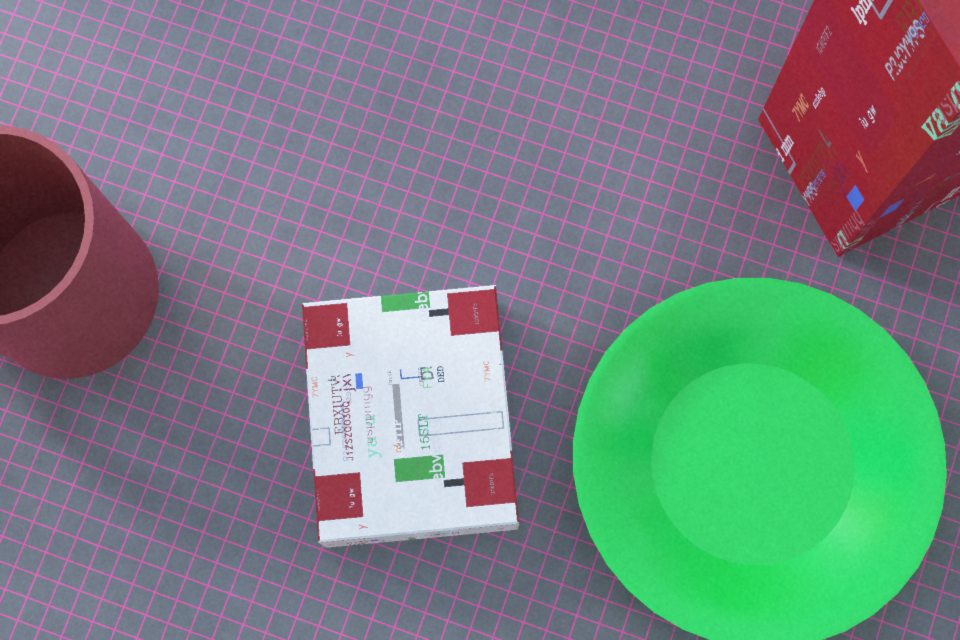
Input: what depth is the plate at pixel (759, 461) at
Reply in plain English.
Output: I'd estimate 23.4 inches.
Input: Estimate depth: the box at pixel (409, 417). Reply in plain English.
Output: It's about 22.6 inches away.
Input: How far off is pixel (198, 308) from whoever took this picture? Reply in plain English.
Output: Depth: 24.2 inches.
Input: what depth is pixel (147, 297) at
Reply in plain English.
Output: Pixel (147, 297) sits about 23.6 inches away.
